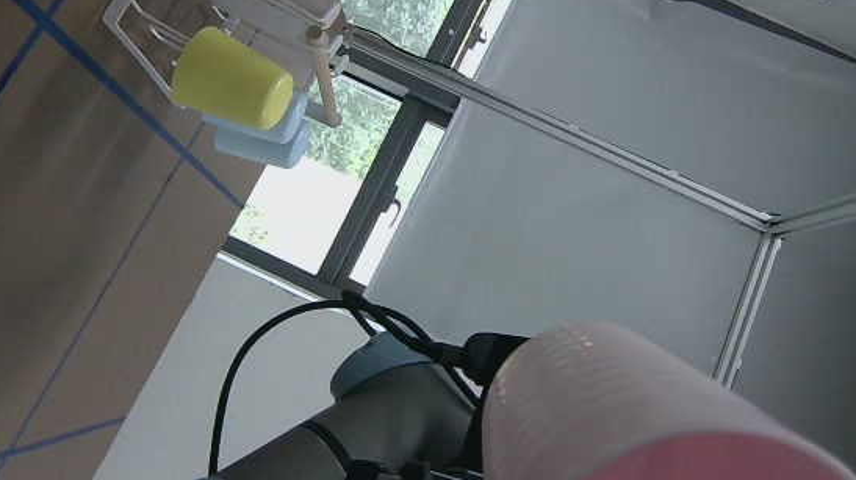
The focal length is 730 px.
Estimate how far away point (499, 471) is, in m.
0.171
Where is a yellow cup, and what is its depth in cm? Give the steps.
Pixel: (221, 78)
Opposite edges: (179, 57), (286, 110)
Span in pixels = sqrt((286 - 179)^2 + (110 - 57)^2) = 119 px
Real span ≈ 9.8 cm
Distance = focal length * real span / span in pixels = 730 * 9.8 / 119 = 60.1 cm
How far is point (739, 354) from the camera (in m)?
1.304
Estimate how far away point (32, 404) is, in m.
0.817
